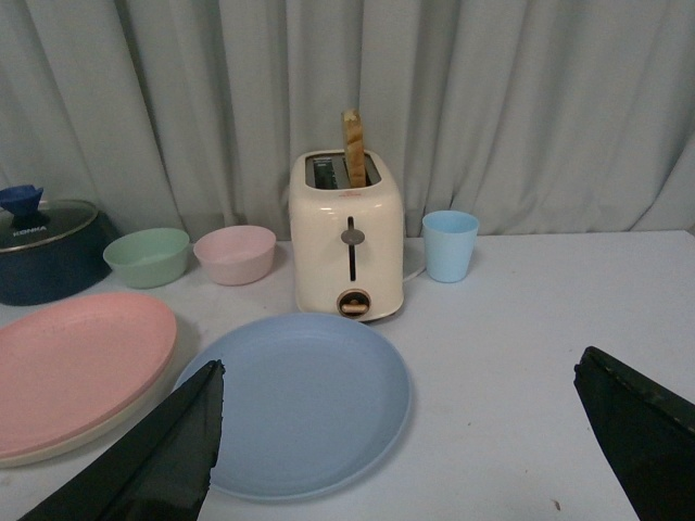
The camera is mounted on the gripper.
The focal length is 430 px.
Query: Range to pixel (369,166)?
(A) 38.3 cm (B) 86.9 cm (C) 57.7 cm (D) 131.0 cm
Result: (C) 57.7 cm
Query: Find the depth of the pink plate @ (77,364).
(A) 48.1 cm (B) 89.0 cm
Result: (A) 48.1 cm
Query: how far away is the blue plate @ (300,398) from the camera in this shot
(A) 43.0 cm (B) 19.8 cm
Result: (A) 43.0 cm
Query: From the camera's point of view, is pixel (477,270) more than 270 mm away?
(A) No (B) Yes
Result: (B) Yes
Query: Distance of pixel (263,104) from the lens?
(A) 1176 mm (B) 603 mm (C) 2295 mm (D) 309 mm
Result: (B) 603 mm
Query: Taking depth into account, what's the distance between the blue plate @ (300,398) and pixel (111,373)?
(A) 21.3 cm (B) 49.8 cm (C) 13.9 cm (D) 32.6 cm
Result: (A) 21.3 cm
